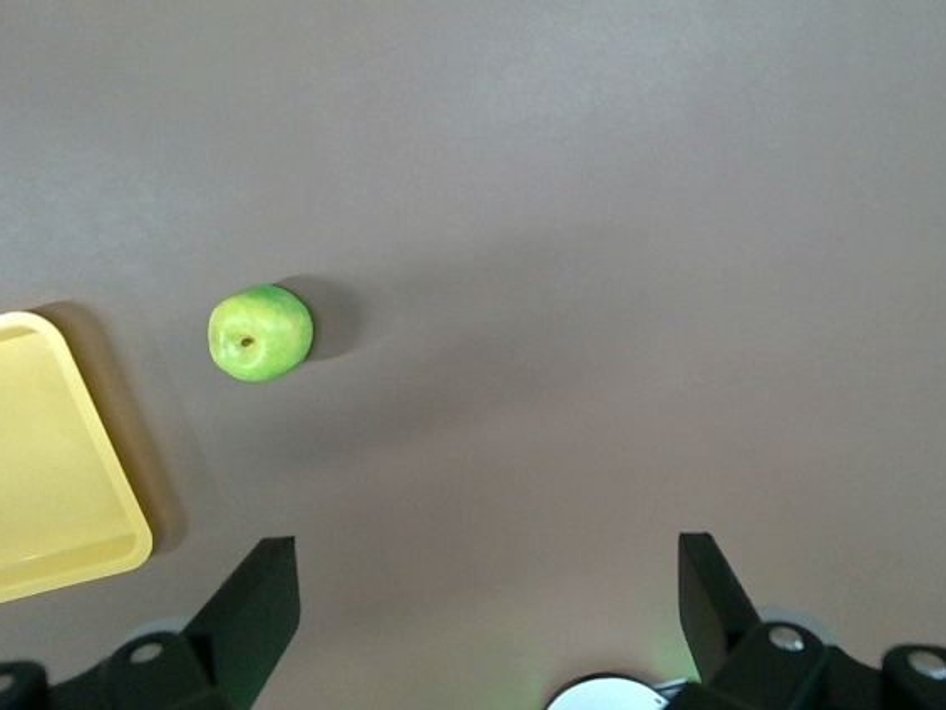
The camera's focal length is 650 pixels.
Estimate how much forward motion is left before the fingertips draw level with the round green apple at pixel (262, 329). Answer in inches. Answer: Roughly 14.2 in
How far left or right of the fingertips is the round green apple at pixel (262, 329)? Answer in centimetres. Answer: Left: 20.2 cm
